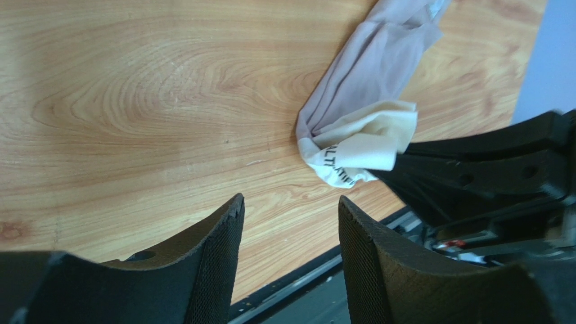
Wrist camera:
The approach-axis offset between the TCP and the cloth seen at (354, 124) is 2.8 inches.
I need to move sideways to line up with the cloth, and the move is 1.7 inches to the right.
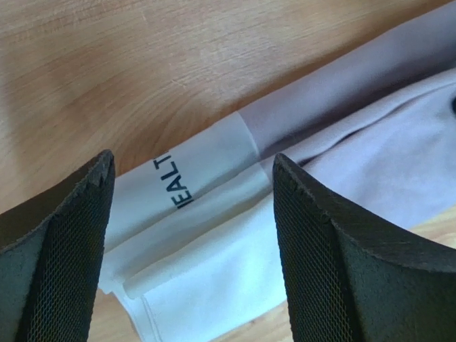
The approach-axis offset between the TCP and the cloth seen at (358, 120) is 0.9 inches.
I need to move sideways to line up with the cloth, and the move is 2.4 inches to the right.
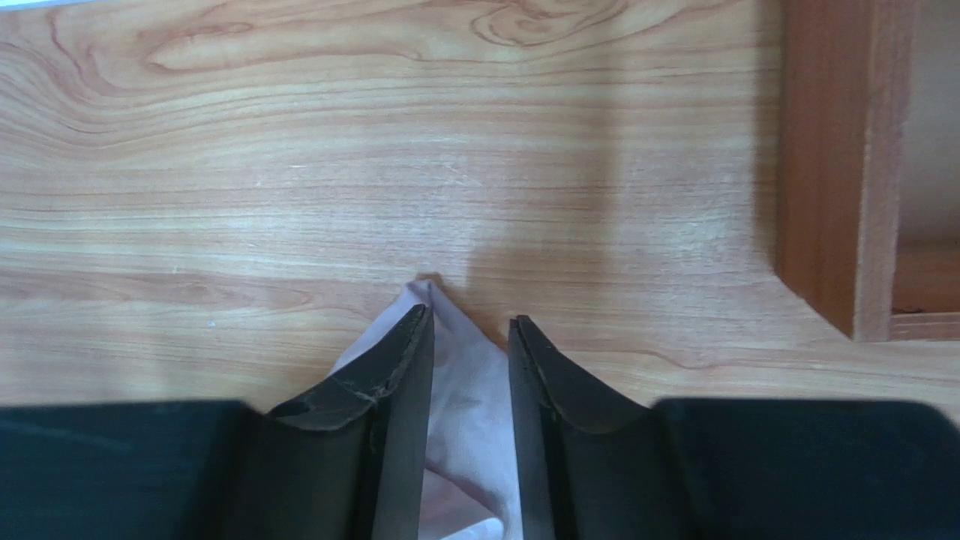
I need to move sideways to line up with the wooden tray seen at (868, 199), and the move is 3.1 inches to the right.
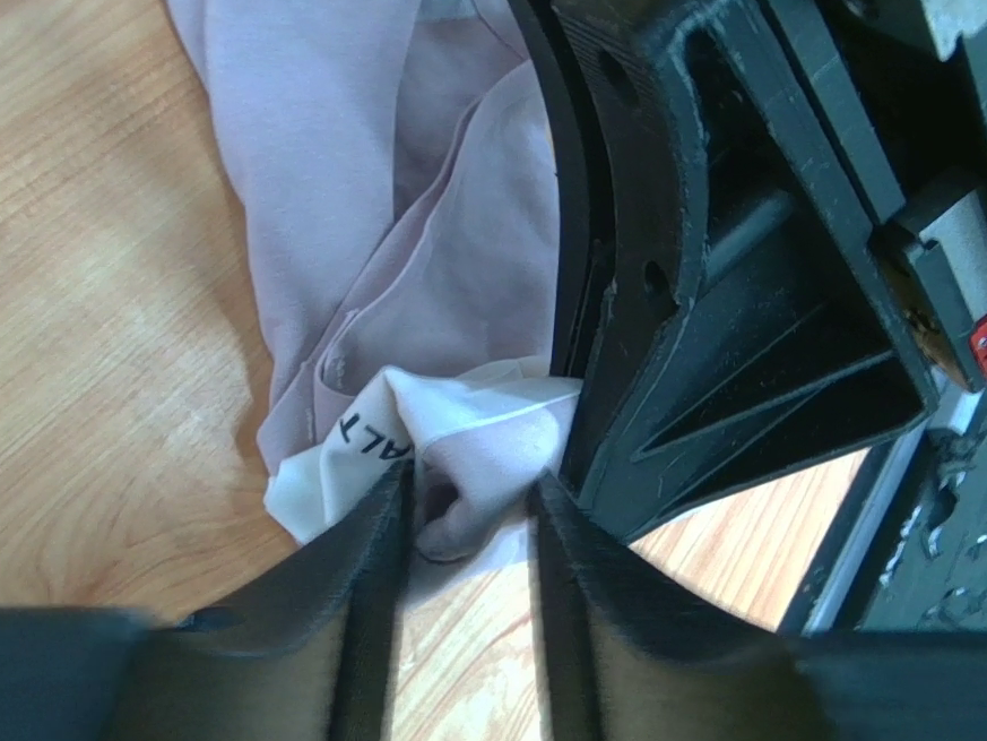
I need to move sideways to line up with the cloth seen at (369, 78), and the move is 1.0 inches to the left.
